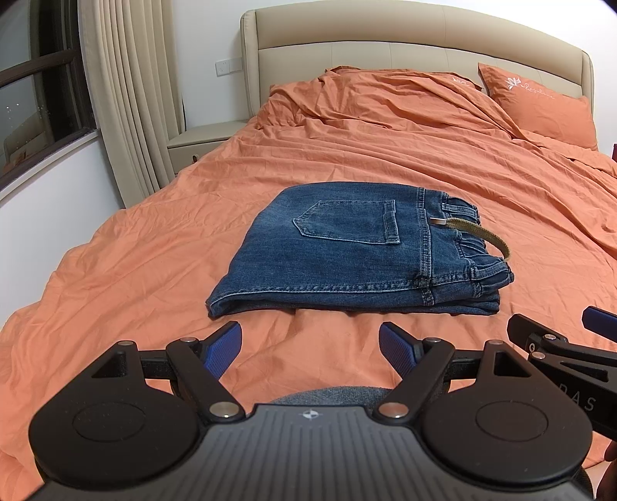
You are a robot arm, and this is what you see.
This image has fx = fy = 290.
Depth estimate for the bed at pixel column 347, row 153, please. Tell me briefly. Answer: The bed at pixel column 347, row 153 sits 0.585 meters from the camera.
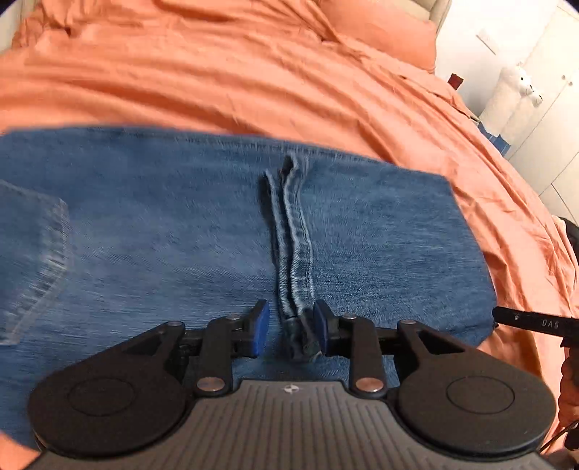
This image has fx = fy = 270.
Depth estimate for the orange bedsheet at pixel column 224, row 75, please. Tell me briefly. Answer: The orange bedsheet at pixel column 224, row 75 sits 0.310 meters from the camera.
